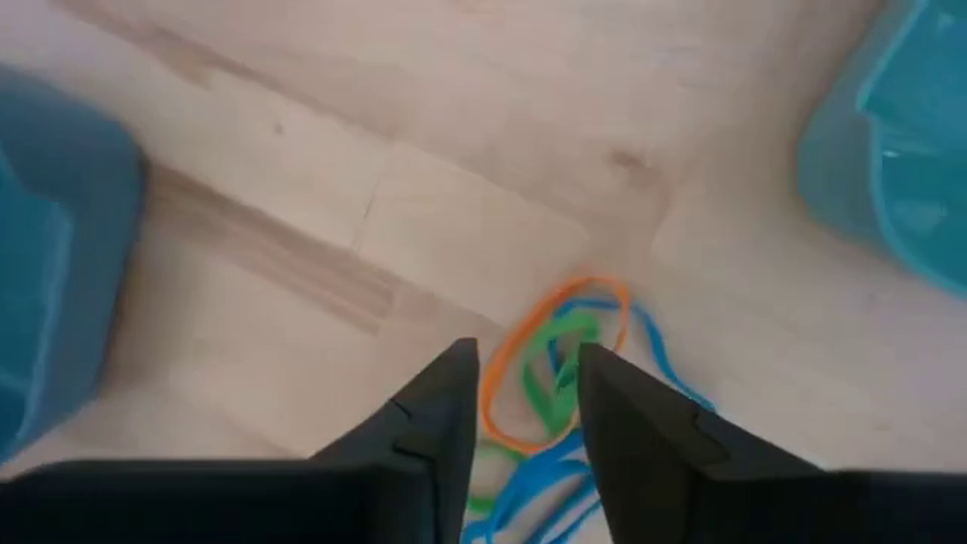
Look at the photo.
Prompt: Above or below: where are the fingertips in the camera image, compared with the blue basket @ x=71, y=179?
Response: below

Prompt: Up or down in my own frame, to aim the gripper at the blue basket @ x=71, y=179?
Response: up

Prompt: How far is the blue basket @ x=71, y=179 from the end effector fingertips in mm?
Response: 153mm

